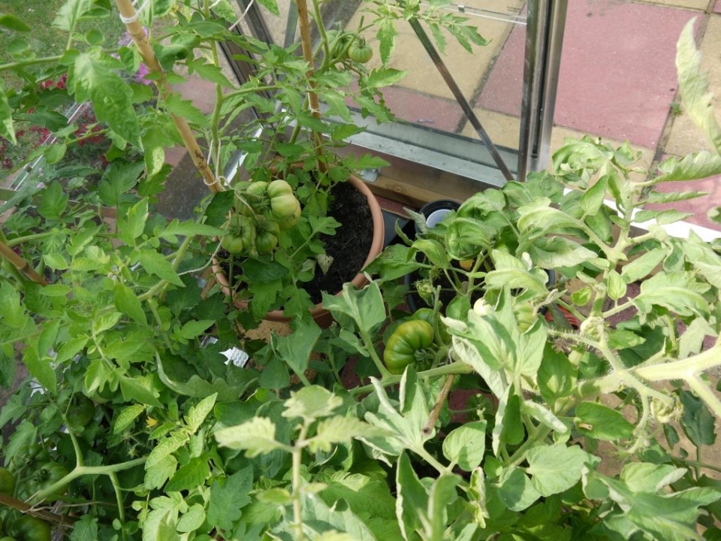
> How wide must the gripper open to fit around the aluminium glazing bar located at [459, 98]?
0.019 metres
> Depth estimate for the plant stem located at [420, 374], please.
0.900 metres
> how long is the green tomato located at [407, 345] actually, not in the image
0.088 metres
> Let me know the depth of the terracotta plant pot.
1.301 metres
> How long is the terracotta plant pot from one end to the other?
0.307 metres
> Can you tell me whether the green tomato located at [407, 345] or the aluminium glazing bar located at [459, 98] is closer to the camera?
the green tomato
